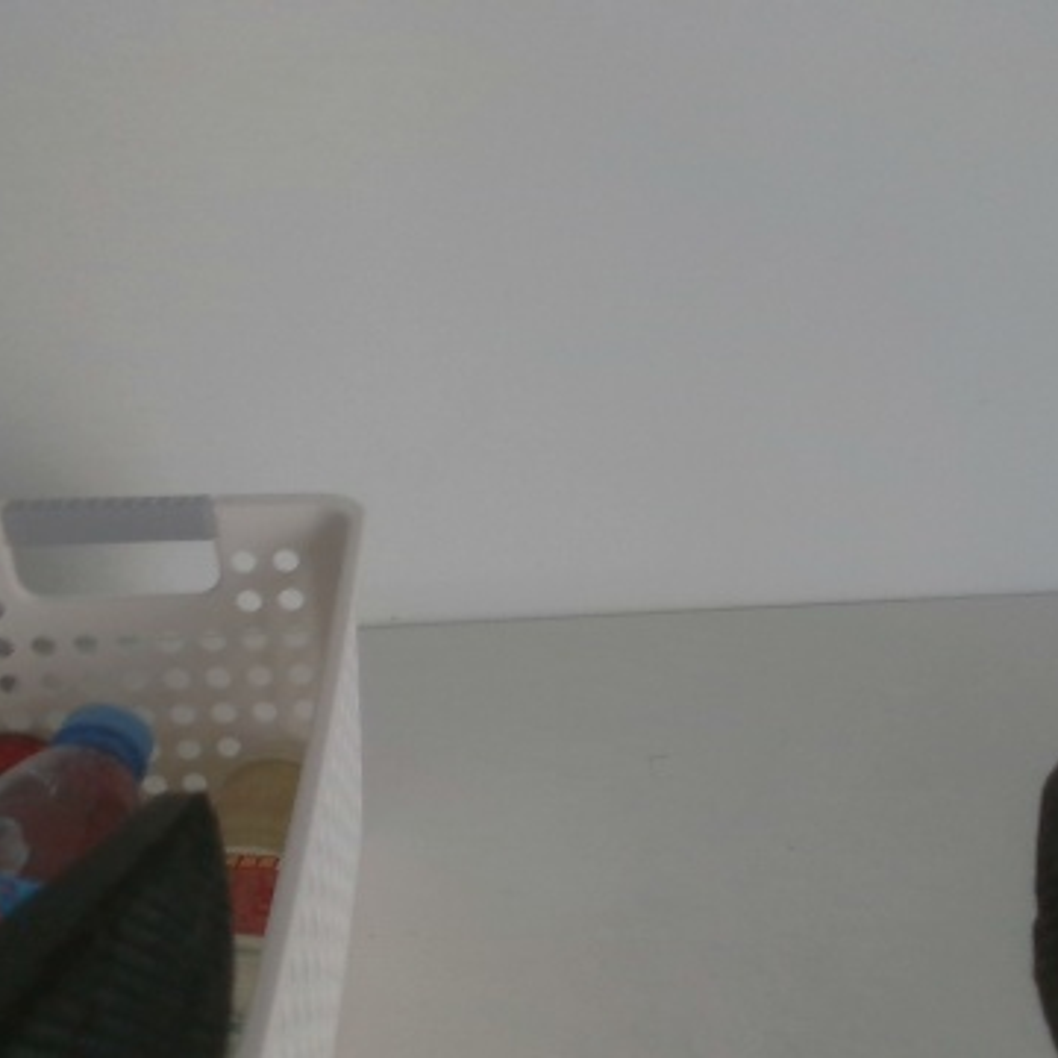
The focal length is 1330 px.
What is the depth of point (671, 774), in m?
0.576
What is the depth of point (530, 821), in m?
0.550
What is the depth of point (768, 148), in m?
0.574
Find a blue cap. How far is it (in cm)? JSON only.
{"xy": [104, 724], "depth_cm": 46.8}
